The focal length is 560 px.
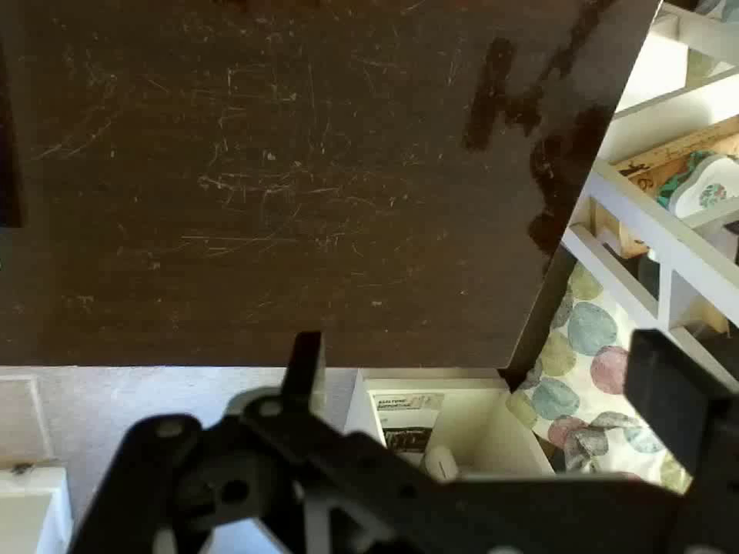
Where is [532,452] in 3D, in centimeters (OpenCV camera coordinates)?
(45.5, 49.3, 157.4)

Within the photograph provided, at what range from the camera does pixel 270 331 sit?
1.823 feet

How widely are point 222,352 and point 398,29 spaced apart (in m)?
0.337

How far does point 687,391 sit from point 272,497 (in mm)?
95

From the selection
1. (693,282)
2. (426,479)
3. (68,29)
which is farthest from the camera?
(693,282)

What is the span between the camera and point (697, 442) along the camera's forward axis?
0.127 m

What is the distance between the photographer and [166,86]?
16.28 inches

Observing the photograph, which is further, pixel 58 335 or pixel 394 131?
pixel 58 335

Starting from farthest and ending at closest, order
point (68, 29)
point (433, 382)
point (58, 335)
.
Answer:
point (433, 382) → point (58, 335) → point (68, 29)

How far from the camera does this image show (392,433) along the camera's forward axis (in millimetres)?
1665

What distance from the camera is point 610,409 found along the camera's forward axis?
138.4 cm

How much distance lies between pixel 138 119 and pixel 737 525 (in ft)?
1.441

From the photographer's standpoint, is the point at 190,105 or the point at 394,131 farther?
the point at 394,131

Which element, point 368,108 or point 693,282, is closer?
point 368,108

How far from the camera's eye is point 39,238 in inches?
18.12

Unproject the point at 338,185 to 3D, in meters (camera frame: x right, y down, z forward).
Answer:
(-0.027, -0.079, 0.483)

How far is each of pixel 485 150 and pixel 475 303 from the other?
0.554ft

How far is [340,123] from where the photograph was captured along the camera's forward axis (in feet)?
1.486

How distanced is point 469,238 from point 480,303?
3.30 inches

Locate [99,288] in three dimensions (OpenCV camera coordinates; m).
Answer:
(-0.236, 0.011, 0.496)

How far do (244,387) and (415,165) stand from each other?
4.321 feet

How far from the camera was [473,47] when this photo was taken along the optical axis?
438 millimetres

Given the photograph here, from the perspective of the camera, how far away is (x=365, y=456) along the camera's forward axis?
92 millimetres
